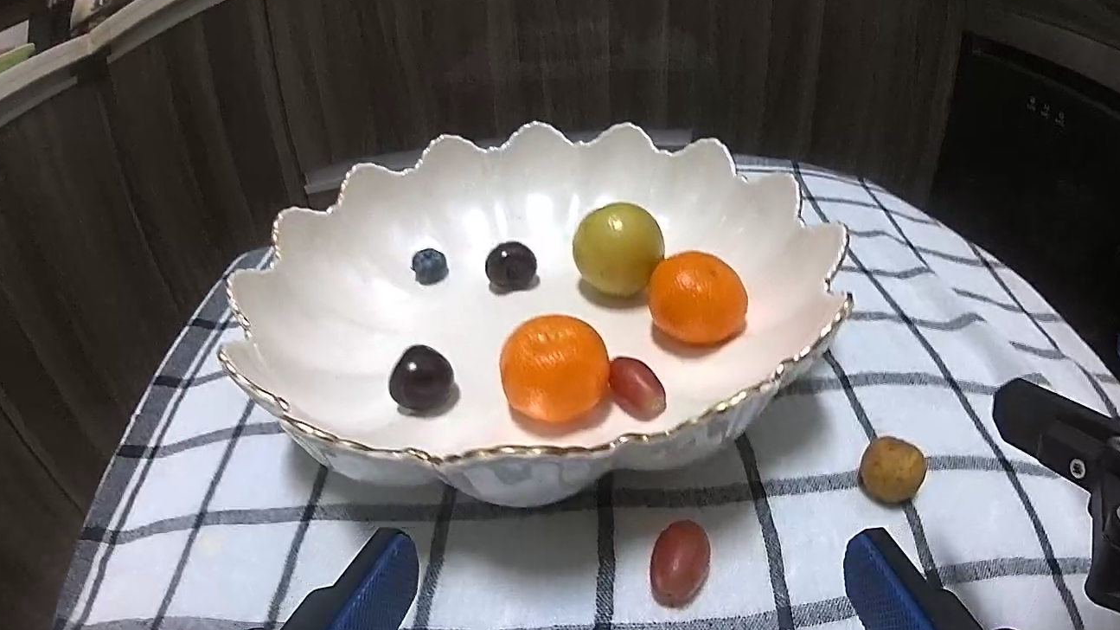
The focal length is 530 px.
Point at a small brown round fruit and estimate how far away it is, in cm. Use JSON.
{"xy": [892, 470], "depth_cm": 18.2}
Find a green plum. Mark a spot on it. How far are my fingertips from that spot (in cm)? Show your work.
Where the fingertips would meet: at (629, 521), depth ≈ 13.1 cm
Green plum: at (618, 248), depth ≈ 25.7 cm
Forward = object depth - fingertip depth = 25.7 - 13.1 = 12.6 cm
Right of the fingertips ≈ -0.5 cm
Down from the fingertips ≈ -10.1 cm
Distance = √(forward² + right² + down²) = √(12.6² + (-0.5)² + (-10.1)²) = 16.2 cm
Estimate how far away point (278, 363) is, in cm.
18.8
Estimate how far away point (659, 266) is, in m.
0.243
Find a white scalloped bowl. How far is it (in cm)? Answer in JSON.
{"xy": [310, 304], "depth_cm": 23.7}
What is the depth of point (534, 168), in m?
0.335
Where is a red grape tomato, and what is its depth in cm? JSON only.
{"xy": [680, 561], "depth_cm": 16.4}
